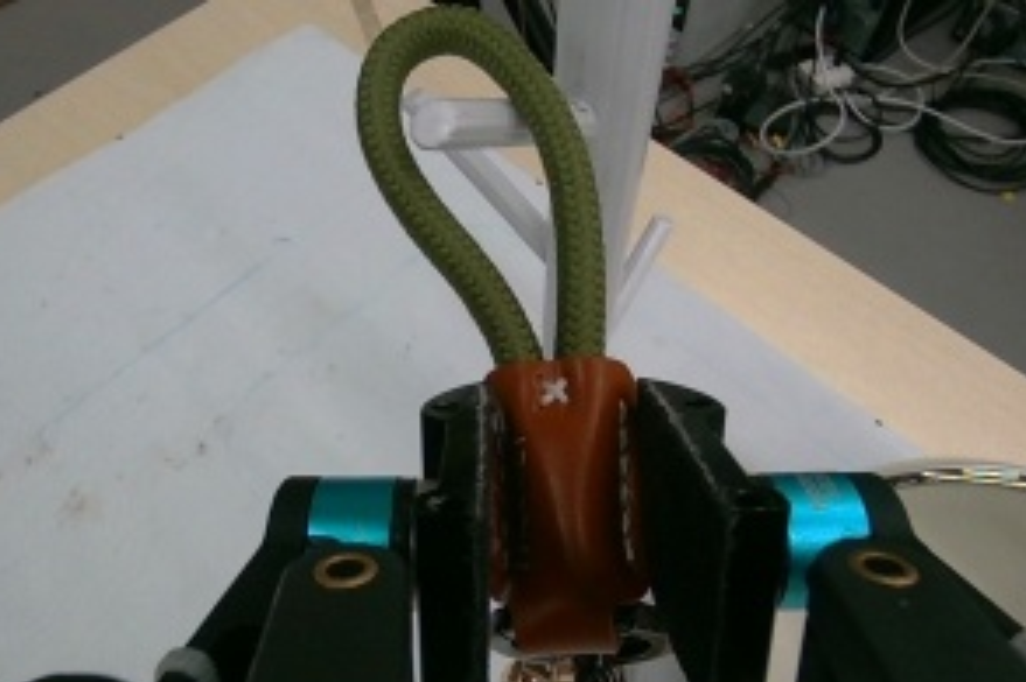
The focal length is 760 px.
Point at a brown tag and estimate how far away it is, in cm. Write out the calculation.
Location: (565, 564)
Endpoints: (565, 362), (570, 652)
Size in pixels = √((570 − 565)² + (652 − 362)²) = 290 px
True size ≈ 3.7 cm
Distance from the camera = focal length × true size / size in pixels = 760 × 3.7 / 290 = 9.7 cm
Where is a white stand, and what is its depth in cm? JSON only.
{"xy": [446, 131], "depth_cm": 11.5}
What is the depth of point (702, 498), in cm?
8.0
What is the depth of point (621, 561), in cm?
9.5
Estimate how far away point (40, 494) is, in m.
0.324
